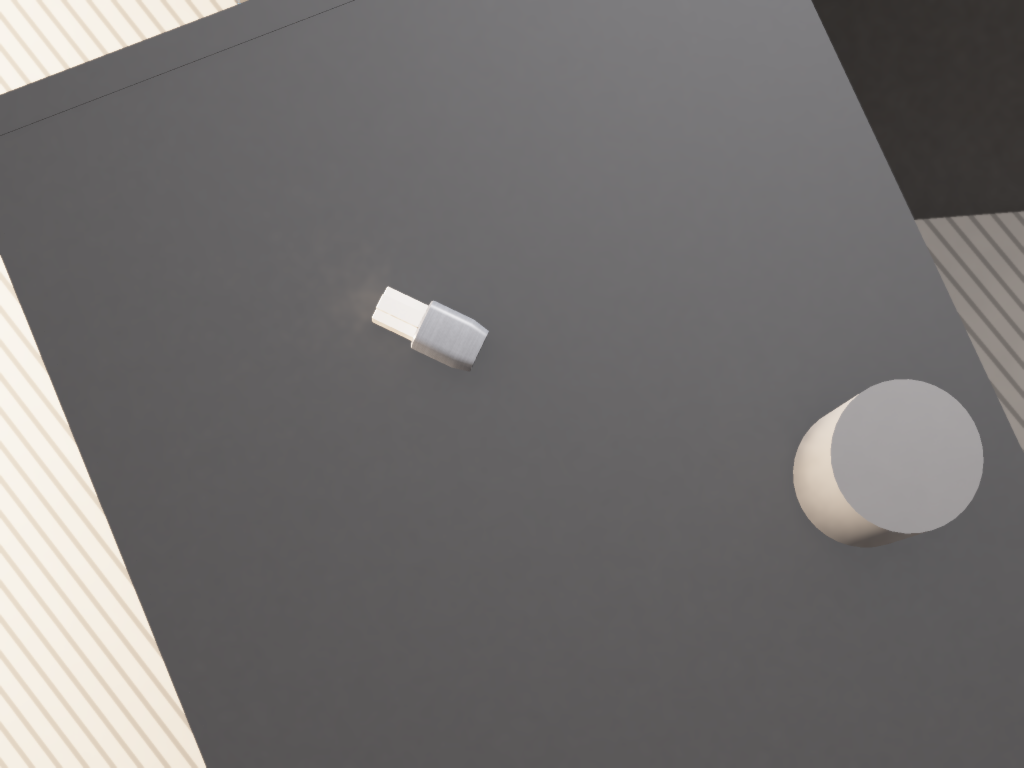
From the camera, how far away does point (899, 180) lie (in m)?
1.173

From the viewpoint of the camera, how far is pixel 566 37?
64.8cm

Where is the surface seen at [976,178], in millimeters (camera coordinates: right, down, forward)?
(289, -128, 1186)

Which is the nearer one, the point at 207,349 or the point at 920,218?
the point at 207,349

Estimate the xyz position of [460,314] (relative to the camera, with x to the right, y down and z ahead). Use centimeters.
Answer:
(-1.7, -2.3, 61.9)

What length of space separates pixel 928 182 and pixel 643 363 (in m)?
0.605

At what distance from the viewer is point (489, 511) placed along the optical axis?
620 mm

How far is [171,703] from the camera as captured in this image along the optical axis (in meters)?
1.200

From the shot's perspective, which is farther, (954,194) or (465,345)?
(954,194)

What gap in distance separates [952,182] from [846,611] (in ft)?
2.049

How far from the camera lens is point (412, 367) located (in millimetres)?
626

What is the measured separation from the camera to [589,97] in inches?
25.41

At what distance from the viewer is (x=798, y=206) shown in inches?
25.36

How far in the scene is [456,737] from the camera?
1.991 ft

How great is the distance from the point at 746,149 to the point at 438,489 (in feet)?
0.511

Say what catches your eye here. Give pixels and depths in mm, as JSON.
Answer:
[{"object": "cylinder", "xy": [889, 464], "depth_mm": 578}]

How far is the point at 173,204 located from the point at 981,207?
2.516ft
